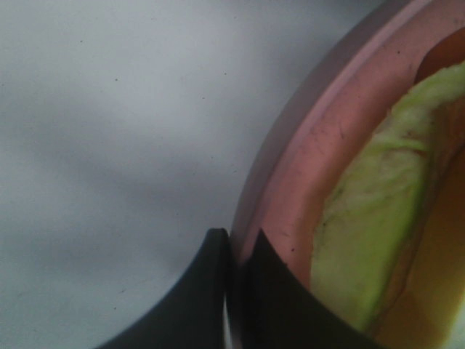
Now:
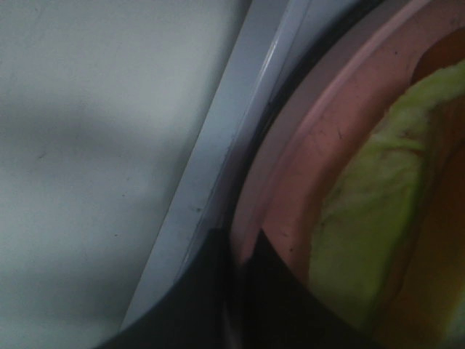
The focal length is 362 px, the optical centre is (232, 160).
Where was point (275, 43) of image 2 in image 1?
out of view
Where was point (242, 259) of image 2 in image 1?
on the gripper
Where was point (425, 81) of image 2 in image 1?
moved
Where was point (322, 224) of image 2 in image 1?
moved
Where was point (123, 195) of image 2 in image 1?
hidden
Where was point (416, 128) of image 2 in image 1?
moved
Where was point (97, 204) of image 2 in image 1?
hidden
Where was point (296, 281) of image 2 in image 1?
on the gripper
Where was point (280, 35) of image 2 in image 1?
out of view
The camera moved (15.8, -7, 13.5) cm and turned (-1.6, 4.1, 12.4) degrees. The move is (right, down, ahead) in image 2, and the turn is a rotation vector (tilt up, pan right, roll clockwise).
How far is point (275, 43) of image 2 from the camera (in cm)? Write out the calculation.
Same point in image 1: out of view, so can't triangulate
Estimated depth ≈ 13.2 cm
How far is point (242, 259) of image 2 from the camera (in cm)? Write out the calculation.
Same point in image 1: it moves with the camera, so can't triangulate
Estimated depth ≈ 9.9 cm
